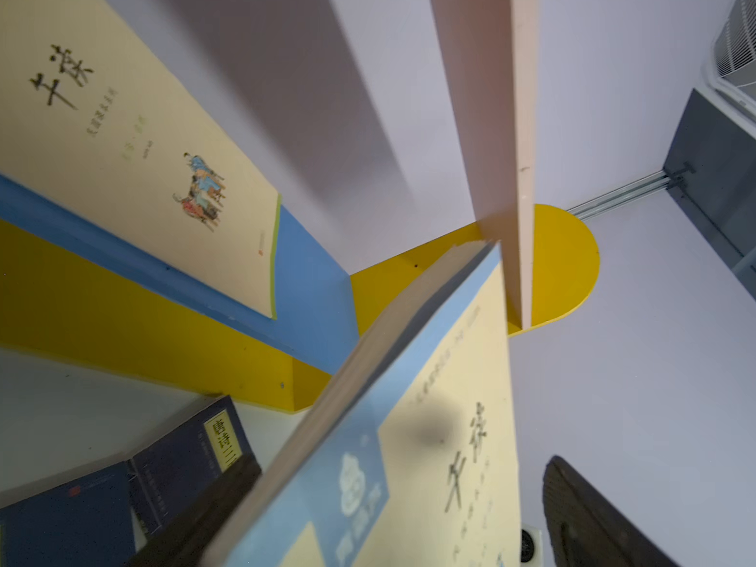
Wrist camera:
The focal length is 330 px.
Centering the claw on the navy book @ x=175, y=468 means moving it 232 mm left and 220 mm down.
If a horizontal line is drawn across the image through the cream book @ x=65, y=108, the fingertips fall below it.
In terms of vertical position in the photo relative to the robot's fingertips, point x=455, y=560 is further down.
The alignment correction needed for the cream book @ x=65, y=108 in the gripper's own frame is 206 mm left and 88 mm up.
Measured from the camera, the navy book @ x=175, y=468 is 332 mm away.
